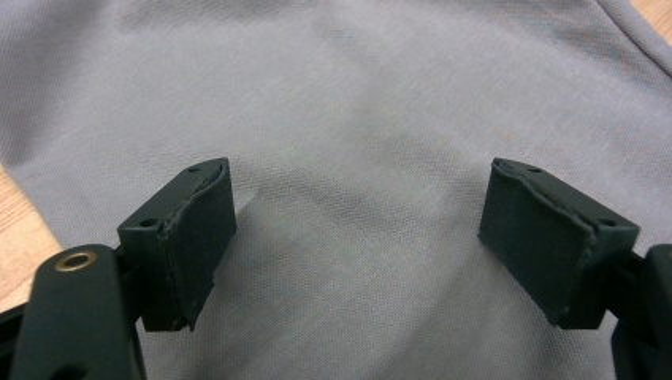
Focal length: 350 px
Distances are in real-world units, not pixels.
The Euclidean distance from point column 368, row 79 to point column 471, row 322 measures 97 mm.
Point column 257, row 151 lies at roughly 126 mm from the camera.
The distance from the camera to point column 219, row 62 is 143 mm.
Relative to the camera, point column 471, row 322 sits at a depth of 110 mm.
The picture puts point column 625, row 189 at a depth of 125 mm.
